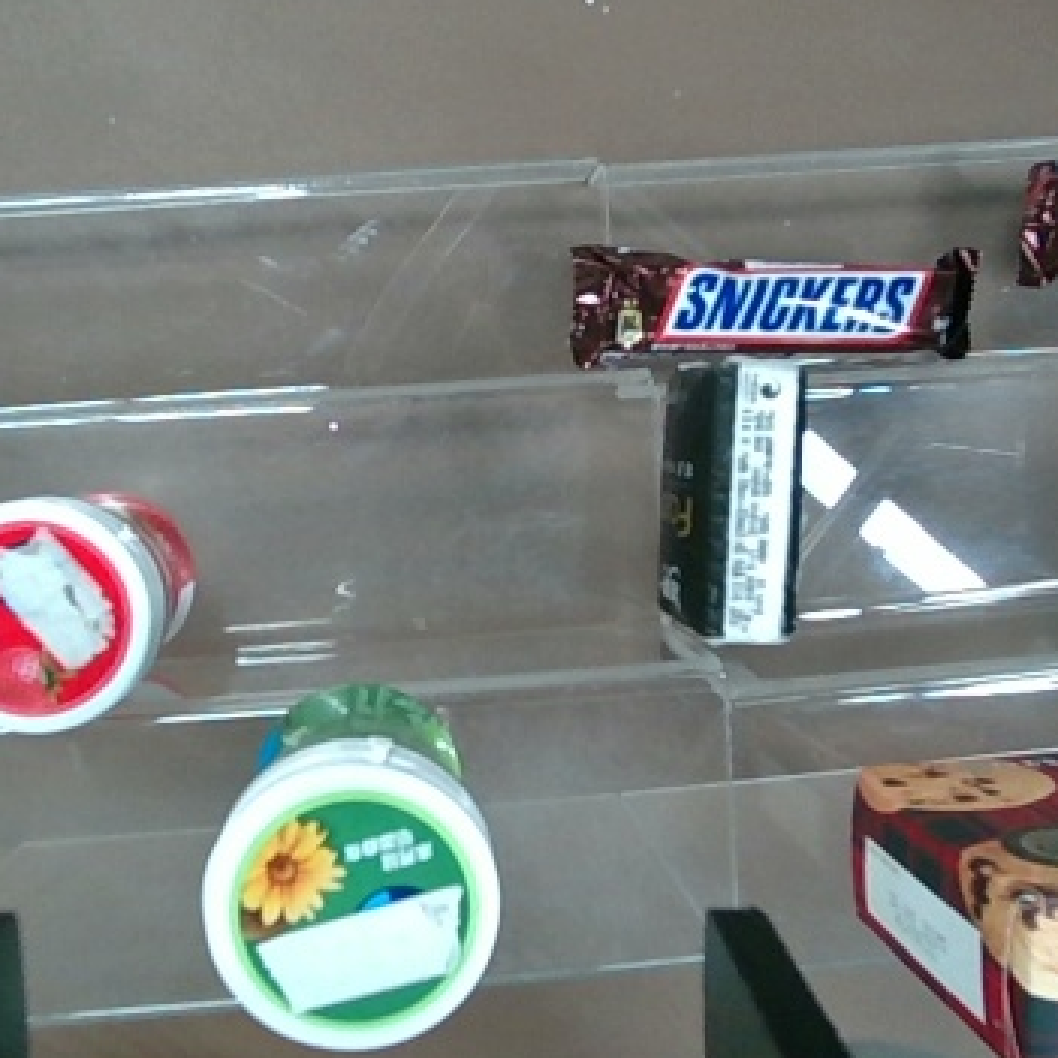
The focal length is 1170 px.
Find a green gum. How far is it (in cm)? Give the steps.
Position in the image: (354, 884)
Edges: (233, 805), (495, 948)
Apparent span = √((495 − 233)² + (948 − 805)²) = 298 px
Actual span ≈ 5.5 cm
Distance = focal length × actual span ÷ apparent span = 1170 × 5.5 ÷ 298 = 21.6 cm
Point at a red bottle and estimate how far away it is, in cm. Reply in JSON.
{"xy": [46, 613], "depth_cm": 26.7}
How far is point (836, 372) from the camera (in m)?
0.42
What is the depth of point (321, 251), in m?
0.44
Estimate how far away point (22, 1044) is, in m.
0.14
